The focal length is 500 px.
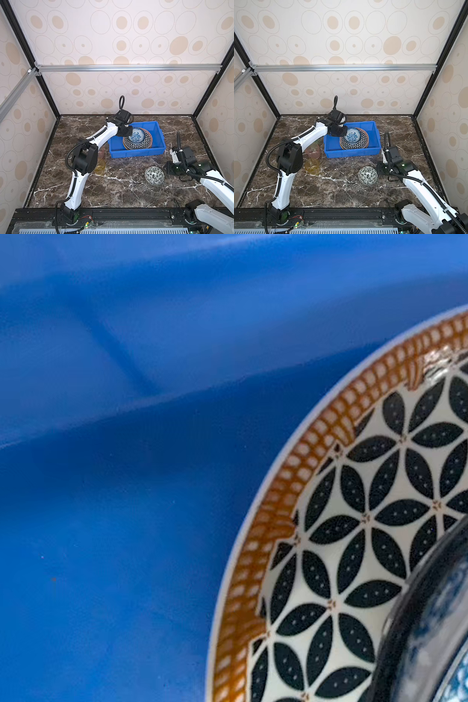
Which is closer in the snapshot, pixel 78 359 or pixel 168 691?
pixel 78 359

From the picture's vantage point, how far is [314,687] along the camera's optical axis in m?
0.146

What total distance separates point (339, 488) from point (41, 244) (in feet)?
0.276

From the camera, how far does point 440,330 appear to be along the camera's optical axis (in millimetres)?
125

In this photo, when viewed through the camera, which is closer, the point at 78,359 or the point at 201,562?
the point at 78,359

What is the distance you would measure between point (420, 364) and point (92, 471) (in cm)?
10.9

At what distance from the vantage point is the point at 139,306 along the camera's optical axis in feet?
0.358

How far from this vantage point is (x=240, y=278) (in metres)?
0.105

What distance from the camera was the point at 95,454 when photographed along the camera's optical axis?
18.3cm

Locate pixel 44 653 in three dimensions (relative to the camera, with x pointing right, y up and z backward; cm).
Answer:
(-5.4, -5.4, -18.1)

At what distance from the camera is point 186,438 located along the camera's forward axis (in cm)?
18.2

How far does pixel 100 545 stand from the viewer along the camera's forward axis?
0.182 m

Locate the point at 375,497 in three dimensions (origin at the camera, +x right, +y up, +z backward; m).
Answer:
(0.043, -0.009, -0.149)

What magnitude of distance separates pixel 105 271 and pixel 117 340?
0.030 meters

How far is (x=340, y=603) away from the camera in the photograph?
15.0 centimetres

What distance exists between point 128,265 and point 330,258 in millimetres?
38

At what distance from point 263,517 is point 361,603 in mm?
49

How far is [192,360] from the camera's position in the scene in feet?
0.489

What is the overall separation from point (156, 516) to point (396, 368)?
9.4 centimetres

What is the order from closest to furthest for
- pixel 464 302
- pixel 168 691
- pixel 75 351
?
1. pixel 75 351
2. pixel 464 302
3. pixel 168 691

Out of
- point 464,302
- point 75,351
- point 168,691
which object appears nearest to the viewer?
point 75,351

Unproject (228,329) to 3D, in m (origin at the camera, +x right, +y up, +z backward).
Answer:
(0.000, 0.032, -0.131)
